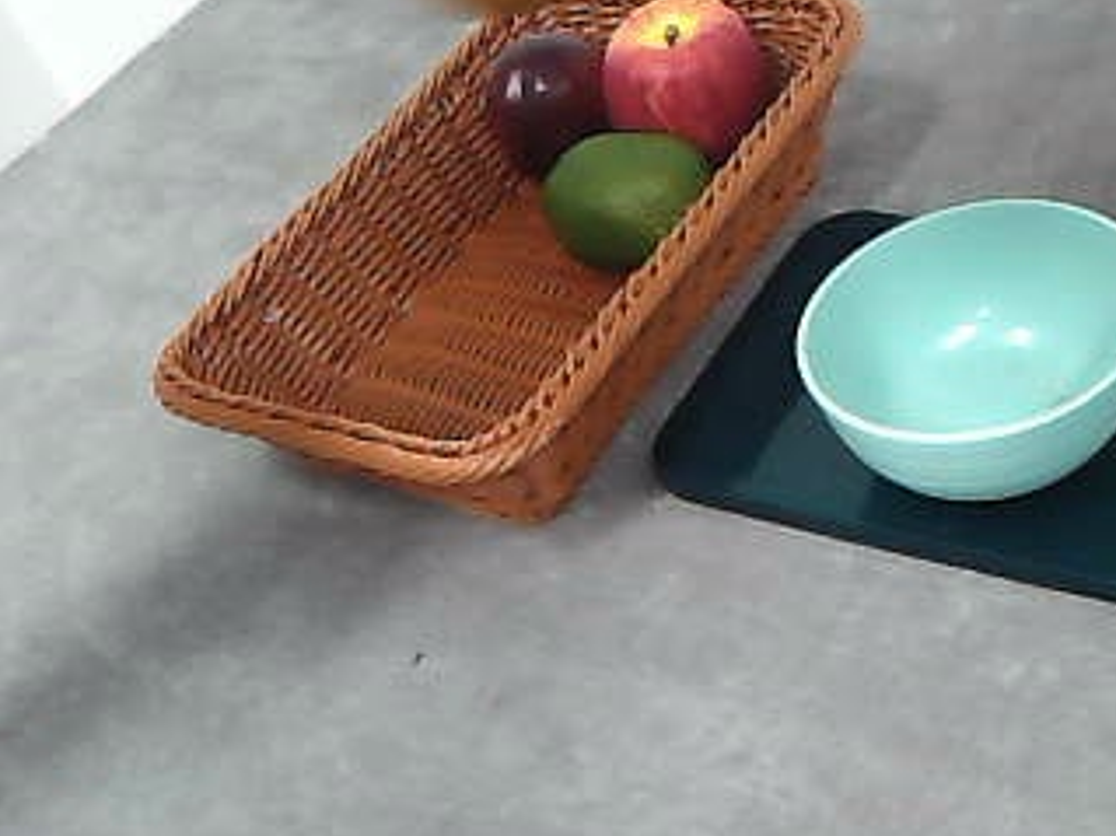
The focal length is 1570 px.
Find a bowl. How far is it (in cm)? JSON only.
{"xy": [977, 348], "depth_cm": 57.0}
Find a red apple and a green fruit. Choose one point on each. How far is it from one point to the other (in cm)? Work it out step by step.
Red apple: at (690, 75), depth ≈ 64.4 cm
Green fruit: at (620, 190), depth ≈ 63.0 cm
Offset across the image ≈ 5.7 cm
Depth offset = 64.4 - 63.0 = 1.4 cm
Total distance = √(offset across the image² + depth offset²) = √(5.7² + 1.4²) = 5.9 cm
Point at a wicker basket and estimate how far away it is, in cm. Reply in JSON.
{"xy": [411, 337], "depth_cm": 68.2}
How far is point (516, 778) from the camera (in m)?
0.523
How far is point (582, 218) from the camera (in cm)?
64.1
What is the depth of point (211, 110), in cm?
88.8
